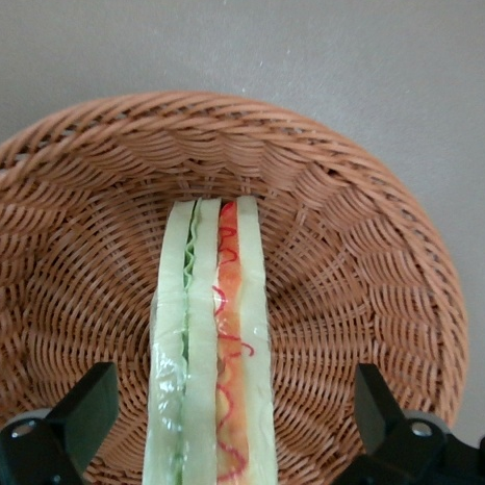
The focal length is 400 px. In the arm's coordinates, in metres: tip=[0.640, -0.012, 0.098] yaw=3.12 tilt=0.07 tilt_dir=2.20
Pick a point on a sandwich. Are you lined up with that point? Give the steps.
Sandwich: pixel (210, 350)
Spot straight below the gripper: (239, 364)
Error right in the image ≈ -0.013 m
Error up in the image ≈ 0.005 m
Image right, in the arm's axes = (cos(yaw), sin(yaw)) = (cos(3.12), sin(3.12)) = (-1.000, 0.022)
Image up, in the arm's axes = (-sin(yaw), cos(yaw)) = (-0.022, -1.000)
Move = error right × image right + error up × image up = -0.013 × (-1.000, 0.022) + 0.005 × (-0.022, -1.000) = (0.013, -0.005) m
Goal = tip + move = (0.640, -0.012) + (0.013, -0.005) = (0.653, -0.017) m
Distance to move = √(0.013² + (-0.005)²) = 0.014 m
Lined up (within 0.02 m)? 0.014 < 0.02, so yes
